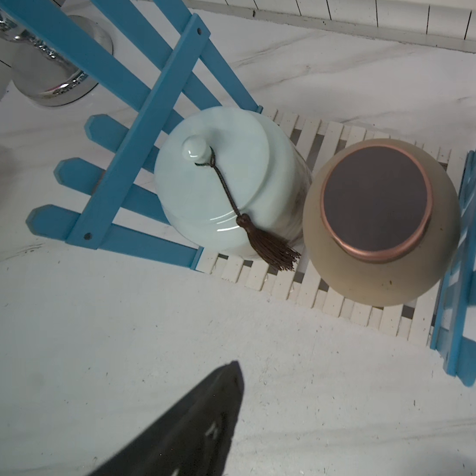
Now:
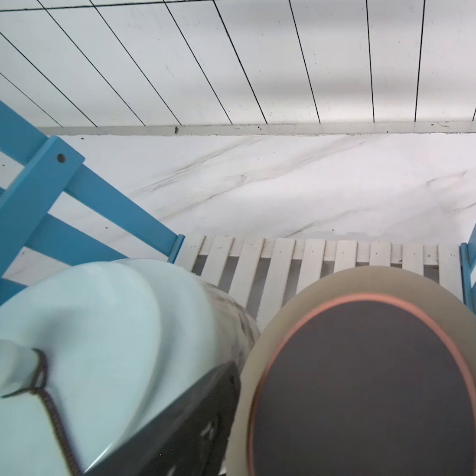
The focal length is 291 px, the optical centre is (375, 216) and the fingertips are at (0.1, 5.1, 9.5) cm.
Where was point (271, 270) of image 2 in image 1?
[323, 144]
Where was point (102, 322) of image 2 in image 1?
[238, 139]
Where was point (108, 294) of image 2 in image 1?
[240, 125]
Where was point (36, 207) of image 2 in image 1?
[188, 66]
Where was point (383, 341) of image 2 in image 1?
[389, 168]
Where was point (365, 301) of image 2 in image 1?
[383, 147]
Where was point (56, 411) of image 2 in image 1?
[222, 177]
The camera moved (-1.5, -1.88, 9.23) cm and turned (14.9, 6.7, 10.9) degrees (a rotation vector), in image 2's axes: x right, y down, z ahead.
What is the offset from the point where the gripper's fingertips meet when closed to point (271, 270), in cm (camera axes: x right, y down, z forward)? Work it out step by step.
In image 1: (323, 144)
Lens distortion: small, but non-square pixels can throw off triangulation
Estimated depth ≈ 27.3 cm
Right of the camera ≈ -9.8 cm
Down from the camera ≈ 4.7 cm
From the fingertips = (right, down, depth) - fingertips = (-9.8, 4.7, 27.3) - (0.1, 5.1, 9.5) = (-9.9, -0.4, 17.8) cm
Is that point where the fingertips would close? no
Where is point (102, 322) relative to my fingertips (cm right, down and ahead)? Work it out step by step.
In image 1: (238, 139)
Lens distortion: small
Without the rotation = (238, 139) rotated by (-14.9, -6.7, -10.9) degrees = (192, 245)
Parallax in x = 192 - 102 = 90 px
Pixels from centre = 192 - 375 = -183 px
Depth = (focal length * move right - pixels from centre * move ahead) / parallax = (291 * (-1.5) - (-183) * 9.23) / 90 = (-436.5 - (-1689.09)) / 90 = 1252.59 / 90 = 13.9 cm
Right of the camera ≈ -13.0 cm
Down from the camera ≈ 4.8 cm
From the fingertips = (right, down, depth) - fingertips = (-13.0, 4.8, 13.9) - (0.1, 5.1, 9.5) = (-13.1, -0.3, 4.4) cm
Is that point where the fingertips would close? no
